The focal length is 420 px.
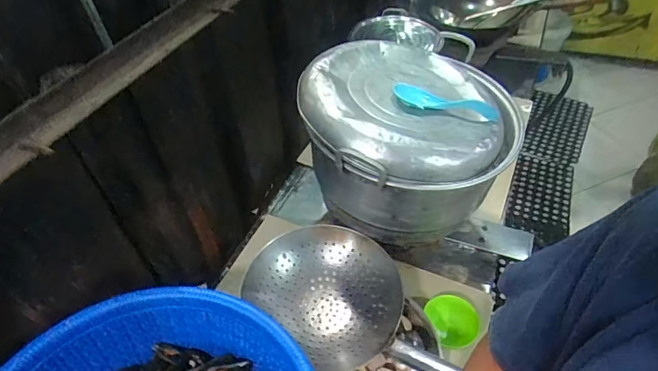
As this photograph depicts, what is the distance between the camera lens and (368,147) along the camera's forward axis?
0.689 m

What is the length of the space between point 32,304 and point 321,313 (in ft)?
1.575

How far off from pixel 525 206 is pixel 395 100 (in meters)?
1.486

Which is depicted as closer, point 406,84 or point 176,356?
point 176,356

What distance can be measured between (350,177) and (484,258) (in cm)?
51.8

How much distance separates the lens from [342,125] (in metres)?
0.704

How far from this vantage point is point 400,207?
0.743 meters

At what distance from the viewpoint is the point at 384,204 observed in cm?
75.3

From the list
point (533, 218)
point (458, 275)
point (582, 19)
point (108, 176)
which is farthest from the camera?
point (582, 19)

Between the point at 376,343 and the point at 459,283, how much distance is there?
355 millimetres

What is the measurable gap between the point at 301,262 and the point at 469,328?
389mm

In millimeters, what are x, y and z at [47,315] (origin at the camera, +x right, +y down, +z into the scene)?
(-424, 196, 637)

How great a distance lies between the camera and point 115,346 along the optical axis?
0.701m

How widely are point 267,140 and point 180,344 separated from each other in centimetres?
60.1

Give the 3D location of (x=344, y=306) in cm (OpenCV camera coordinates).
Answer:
(3.2, 24.0, 84.3)

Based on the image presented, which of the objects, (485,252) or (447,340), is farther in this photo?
(485,252)

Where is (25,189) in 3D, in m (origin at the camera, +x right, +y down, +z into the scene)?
(-0.424, 0.006, 0.589)

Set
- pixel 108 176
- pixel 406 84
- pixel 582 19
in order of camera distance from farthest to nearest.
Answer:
1. pixel 582 19
2. pixel 406 84
3. pixel 108 176

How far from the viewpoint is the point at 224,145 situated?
1111 millimetres

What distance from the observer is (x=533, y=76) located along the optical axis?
5.662 feet

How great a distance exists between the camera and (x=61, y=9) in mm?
1076

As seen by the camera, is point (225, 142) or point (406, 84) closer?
point (406, 84)

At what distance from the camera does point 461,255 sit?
1.075 metres
